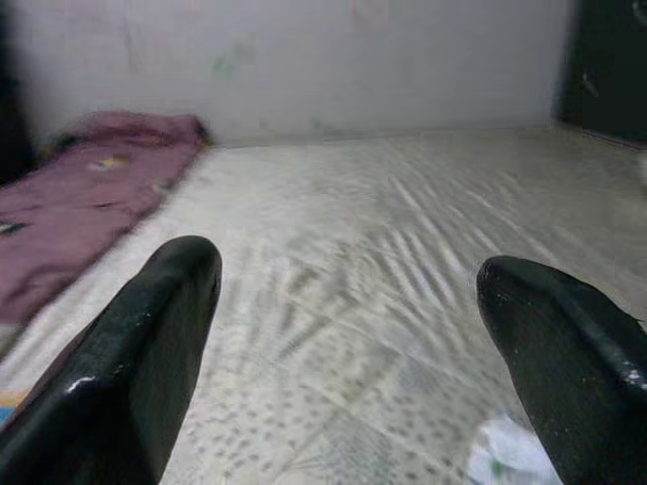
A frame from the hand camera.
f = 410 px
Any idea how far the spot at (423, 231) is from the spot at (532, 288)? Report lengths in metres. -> 0.652 metres
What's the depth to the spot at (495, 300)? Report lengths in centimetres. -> 9.5 centimetres
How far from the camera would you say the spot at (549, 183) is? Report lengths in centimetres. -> 91.6 centimetres
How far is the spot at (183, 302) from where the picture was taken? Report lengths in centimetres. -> 7.6 centimetres
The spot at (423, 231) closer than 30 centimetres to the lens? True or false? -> false
